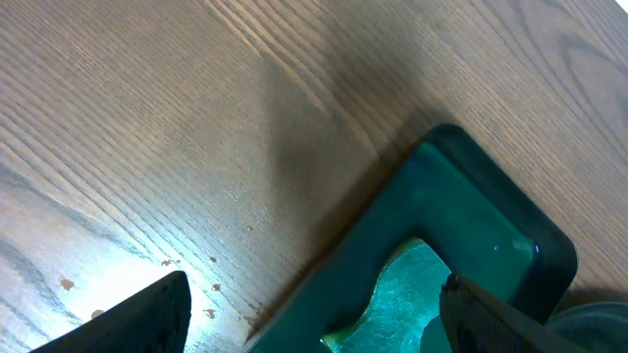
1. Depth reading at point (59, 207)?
9.0 inches
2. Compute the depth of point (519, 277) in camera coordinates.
12.1 inches
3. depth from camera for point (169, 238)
9.6 inches
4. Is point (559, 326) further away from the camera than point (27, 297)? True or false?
True
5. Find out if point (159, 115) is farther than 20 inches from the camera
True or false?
False
